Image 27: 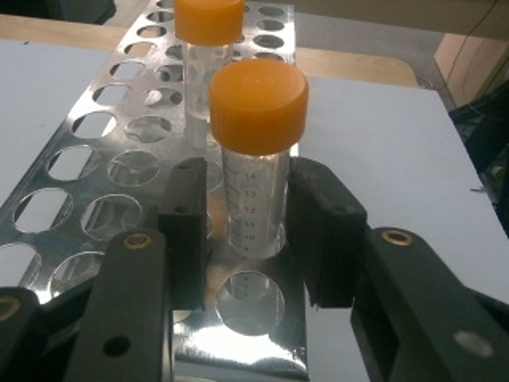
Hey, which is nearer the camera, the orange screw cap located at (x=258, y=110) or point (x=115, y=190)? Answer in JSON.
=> {"estimate": "orange screw cap located at (x=258, y=110)"}
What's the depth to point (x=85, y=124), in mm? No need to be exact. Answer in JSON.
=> {"estimate_mm": 249}
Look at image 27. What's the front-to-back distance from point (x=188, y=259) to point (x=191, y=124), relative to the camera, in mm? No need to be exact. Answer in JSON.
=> {"estimate_mm": 48}
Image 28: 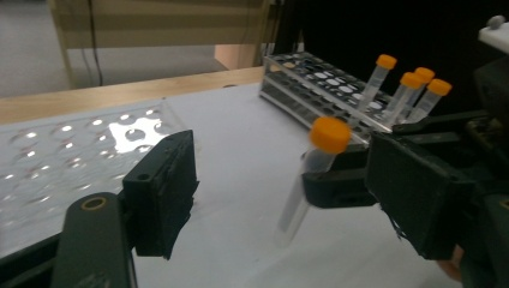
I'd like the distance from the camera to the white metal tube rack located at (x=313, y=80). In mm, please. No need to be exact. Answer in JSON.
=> {"estimate_mm": 380}
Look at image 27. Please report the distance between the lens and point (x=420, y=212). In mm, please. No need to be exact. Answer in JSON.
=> {"estimate_mm": 232}
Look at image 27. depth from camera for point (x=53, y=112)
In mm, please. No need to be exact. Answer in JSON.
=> {"estimate_mm": 258}
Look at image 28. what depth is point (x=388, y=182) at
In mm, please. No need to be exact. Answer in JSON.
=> {"estimate_mm": 88}
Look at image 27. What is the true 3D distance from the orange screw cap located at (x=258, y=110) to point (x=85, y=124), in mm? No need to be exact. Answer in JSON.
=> {"estimate_mm": 232}
